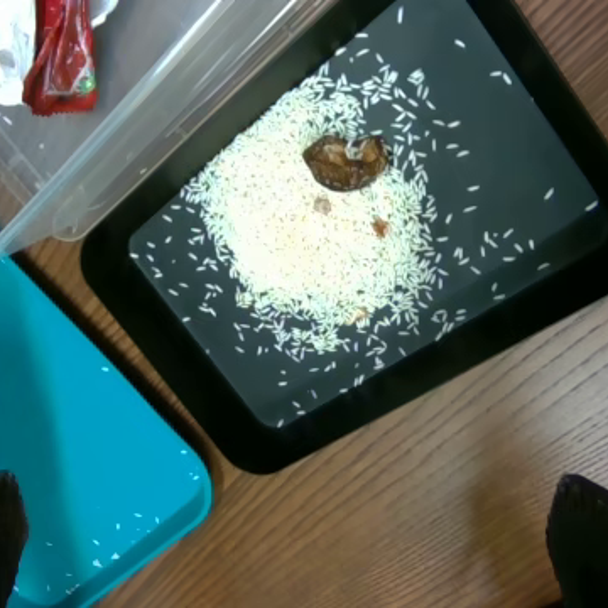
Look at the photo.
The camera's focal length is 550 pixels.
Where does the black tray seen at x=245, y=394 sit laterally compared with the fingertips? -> 2.8 centimeters left
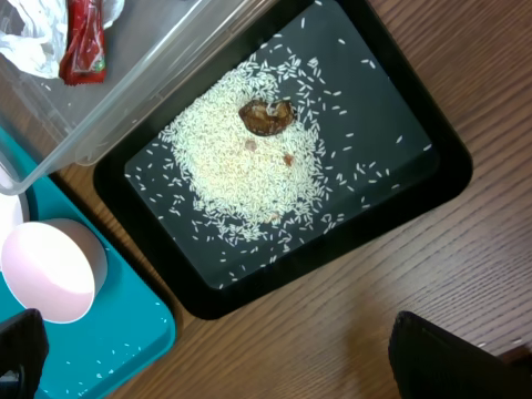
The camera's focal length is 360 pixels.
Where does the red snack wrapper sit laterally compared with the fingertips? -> 12.1 centimeters left
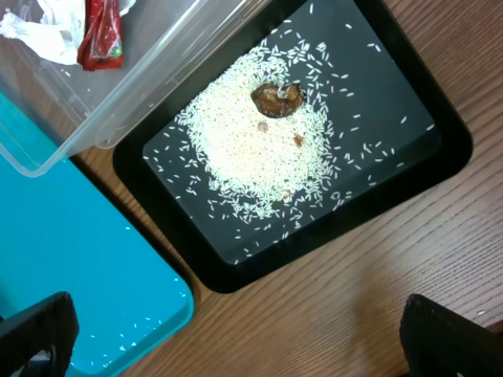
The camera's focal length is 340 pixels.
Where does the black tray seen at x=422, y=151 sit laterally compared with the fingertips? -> 15.8 centimeters right
